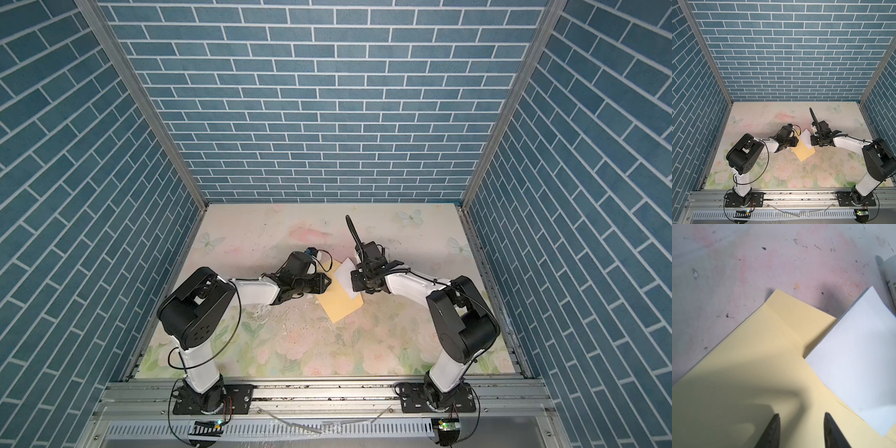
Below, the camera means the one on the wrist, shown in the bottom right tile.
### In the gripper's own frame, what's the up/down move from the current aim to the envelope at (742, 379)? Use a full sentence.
For the arm to point straight at the envelope at (742, 379), its up/down shift in the gripper's own frame is 25 millimetres up.

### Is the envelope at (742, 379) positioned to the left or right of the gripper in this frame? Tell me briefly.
The envelope at (742, 379) lies to the gripper's left.

